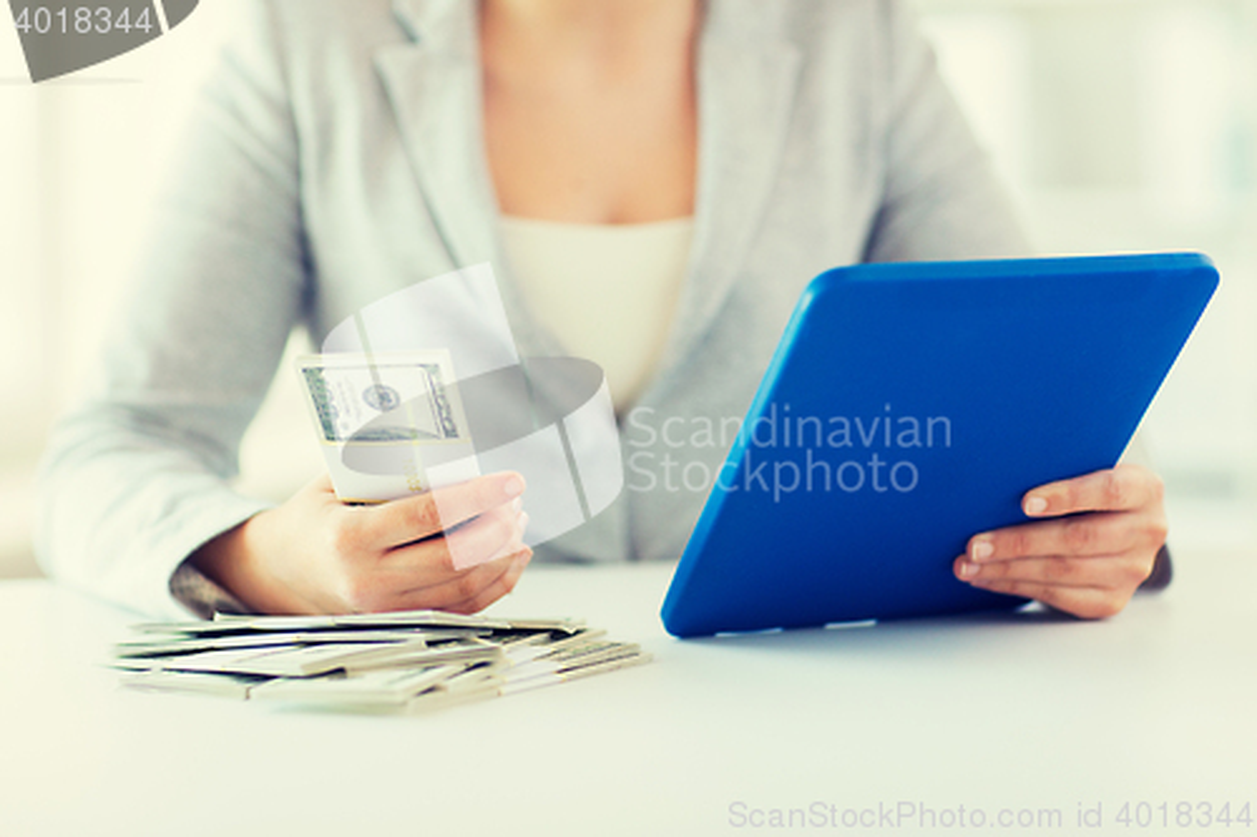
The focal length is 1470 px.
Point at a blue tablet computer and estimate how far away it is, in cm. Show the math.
Pixel: (926, 431)
Edge pixels: (664, 607), (1192, 255)
Span in pixels = sqrt((1192 - 664)^2 + (607 - 255)^2) = 635 px
Actual span: about 26.0 cm
Distance = focal length * actual span / span in pixels = 1470 * 26.0 / 635 = 60.2 cm
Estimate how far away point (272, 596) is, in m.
0.728
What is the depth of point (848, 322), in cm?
54.7
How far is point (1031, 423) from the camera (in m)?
0.622
